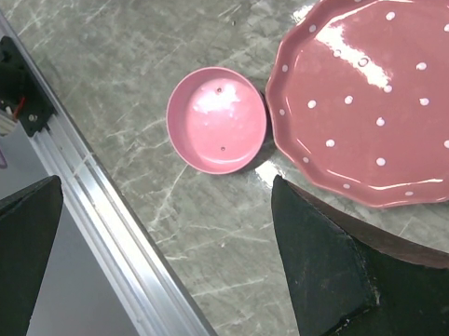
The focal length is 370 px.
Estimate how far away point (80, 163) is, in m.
0.534
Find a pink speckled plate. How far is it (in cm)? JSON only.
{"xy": [368, 87], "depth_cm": 32.1}
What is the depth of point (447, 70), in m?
0.290
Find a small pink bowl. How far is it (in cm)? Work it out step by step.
Position in the image: (217, 121)
Opposite edges: (217, 67), (217, 173)
Apparent size = 173 - 67 = 106 px
Physical size: about 11.2 cm
Distance from the camera = focal length * physical size / apparent size = 370 * 11.2 / 106 = 39.1 cm
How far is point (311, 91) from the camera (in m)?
0.348
